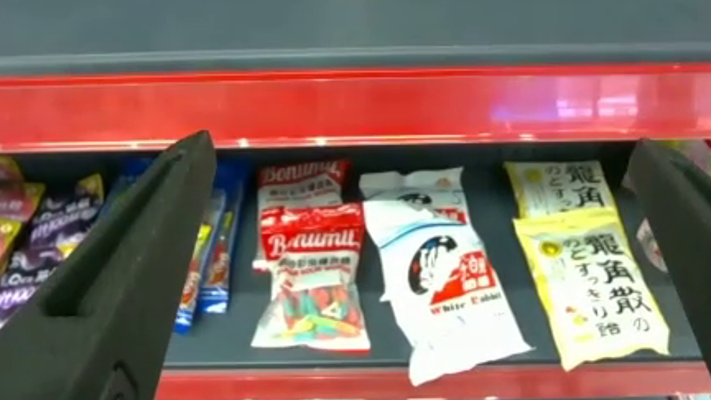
Operator: From where this photo was taken, how far away is point (97, 264) (millimetres)?
Robot: 90
Operator: What's the camera's distance to the shelf at (387, 102) (millimetres)?
Robot: 245
Operator: Could you work out the distance between the shelf at (387, 102) and point (288, 111) (millimetres)?
Robot: 46
Operator: distance camera point (348, 249)
Use millimetres.
Robot: 564
Operator: Calculate the distance from point (348, 249) to point (555, 37). Use millimetres.
Robot: 361
